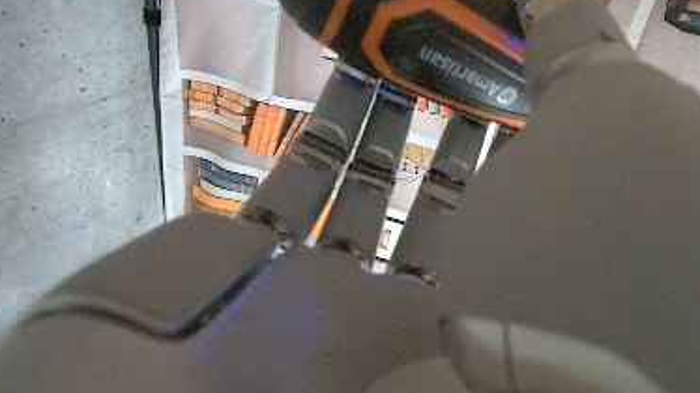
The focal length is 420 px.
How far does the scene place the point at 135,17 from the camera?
804mm

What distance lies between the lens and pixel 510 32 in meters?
0.109

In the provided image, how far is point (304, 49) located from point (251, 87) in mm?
116

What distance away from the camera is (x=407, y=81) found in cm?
11.8

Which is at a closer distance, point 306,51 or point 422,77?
point 422,77

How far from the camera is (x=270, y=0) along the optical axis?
668 millimetres

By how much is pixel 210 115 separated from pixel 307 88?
20.1cm

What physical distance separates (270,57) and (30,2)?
33.6cm

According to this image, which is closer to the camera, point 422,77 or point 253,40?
point 422,77

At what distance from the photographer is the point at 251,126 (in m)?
0.773

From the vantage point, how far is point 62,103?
0.810 m

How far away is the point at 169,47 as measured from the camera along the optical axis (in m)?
0.758

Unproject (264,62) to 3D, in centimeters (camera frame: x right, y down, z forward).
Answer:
(-13.3, -20.3, 71.2)

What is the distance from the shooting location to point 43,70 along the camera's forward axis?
2.474 ft

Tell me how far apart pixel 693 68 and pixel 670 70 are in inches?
1.18

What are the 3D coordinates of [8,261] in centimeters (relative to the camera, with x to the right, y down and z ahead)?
(-55.3, 9.7, 82.1)

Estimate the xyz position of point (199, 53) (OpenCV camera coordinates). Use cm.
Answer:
(-24.3, -22.3, 74.8)

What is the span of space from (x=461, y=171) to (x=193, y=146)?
30.84 inches

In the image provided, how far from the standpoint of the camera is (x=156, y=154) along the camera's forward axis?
979 mm

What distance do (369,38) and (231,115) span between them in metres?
0.706
